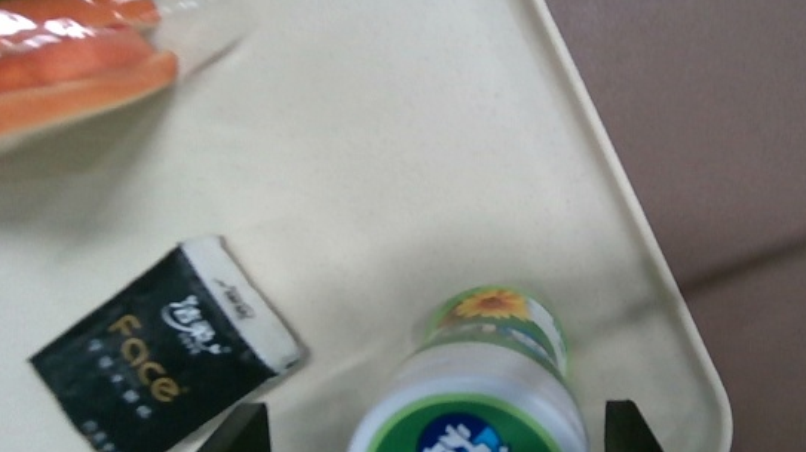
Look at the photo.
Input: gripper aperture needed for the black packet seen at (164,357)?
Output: ~5.1 centimeters
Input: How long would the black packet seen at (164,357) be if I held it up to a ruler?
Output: ~7.3 centimeters
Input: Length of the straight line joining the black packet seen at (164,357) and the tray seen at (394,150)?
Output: ~10.1 centimeters
